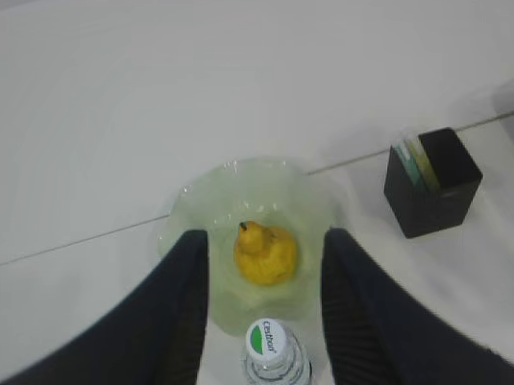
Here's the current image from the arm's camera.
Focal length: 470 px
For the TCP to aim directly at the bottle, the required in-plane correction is 0.012 m to the right and 0.204 m down.
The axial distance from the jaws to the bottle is 0.168 m.
